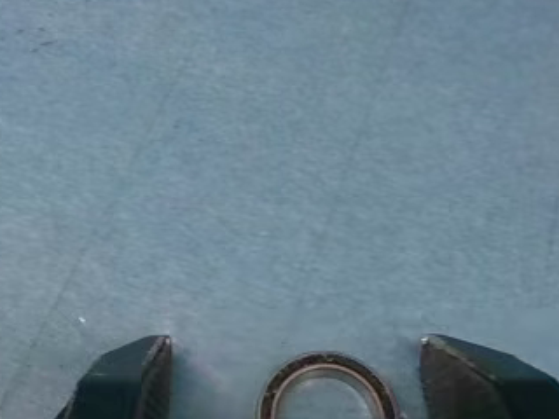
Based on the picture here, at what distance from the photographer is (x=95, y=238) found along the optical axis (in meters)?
0.12

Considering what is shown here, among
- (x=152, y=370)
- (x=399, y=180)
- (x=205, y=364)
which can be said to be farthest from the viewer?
(x=399, y=180)

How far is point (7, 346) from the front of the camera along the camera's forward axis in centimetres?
10.7

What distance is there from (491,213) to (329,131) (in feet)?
0.11

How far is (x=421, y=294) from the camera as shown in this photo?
12.2 centimetres

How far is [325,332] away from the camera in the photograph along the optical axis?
0.375ft

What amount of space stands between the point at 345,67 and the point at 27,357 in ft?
0.29

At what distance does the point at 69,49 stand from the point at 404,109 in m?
0.07

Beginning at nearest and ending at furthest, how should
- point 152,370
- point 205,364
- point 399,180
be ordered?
point 152,370 < point 205,364 < point 399,180

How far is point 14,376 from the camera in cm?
10.5

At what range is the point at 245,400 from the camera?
106 millimetres

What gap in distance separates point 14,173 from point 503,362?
0.295ft

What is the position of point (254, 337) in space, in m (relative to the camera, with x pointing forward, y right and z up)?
(0.112, -0.004, -0.021)

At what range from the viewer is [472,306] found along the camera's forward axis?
0.403 ft

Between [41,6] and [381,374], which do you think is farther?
[41,6]

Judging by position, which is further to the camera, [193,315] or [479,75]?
[479,75]

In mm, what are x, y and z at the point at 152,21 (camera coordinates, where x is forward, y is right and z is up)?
(153, -28, 41)

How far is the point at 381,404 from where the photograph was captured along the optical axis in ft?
0.35

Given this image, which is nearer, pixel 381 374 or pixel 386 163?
pixel 381 374

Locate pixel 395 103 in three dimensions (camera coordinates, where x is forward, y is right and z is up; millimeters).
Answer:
(147, 23, 21)

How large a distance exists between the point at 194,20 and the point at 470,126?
6.3 centimetres

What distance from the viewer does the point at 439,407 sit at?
0.10m

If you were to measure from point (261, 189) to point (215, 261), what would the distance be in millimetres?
18
